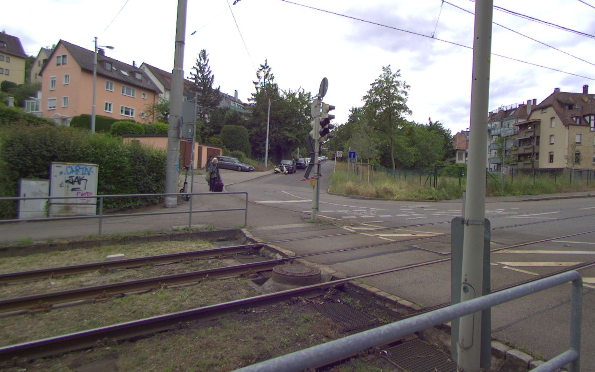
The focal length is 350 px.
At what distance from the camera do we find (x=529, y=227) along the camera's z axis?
9.32 metres

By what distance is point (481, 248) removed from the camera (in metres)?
6.81

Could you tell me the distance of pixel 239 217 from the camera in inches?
392

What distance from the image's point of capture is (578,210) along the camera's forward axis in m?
13.1

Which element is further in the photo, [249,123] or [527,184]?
[249,123]

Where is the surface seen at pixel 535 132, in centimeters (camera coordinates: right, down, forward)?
(4474, -966, 6647)

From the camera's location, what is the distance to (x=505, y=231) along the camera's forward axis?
864 centimetres

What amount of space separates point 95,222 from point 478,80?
28.8 ft

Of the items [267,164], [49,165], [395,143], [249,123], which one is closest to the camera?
[49,165]

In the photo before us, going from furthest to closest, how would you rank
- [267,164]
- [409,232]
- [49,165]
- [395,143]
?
[395,143] → [267,164] → [49,165] → [409,232]

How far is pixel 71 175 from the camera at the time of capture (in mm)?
9569

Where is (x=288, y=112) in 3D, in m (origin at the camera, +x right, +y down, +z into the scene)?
(-1.30, -10.26, 50.64)

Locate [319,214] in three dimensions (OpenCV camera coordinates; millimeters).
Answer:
(645, 837, 10638)

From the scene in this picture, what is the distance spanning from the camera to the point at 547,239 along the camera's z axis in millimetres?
7728

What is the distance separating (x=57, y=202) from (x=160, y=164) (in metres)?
3.45

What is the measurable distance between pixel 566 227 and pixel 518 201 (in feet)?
24.3

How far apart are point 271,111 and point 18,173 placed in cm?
4180

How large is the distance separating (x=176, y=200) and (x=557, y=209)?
1378cm

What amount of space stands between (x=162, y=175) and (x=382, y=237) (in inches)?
329

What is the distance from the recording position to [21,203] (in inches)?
357

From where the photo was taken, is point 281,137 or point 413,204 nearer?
point 413,204

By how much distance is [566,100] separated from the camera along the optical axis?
63932 millimetres

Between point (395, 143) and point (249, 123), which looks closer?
point (249, 123)
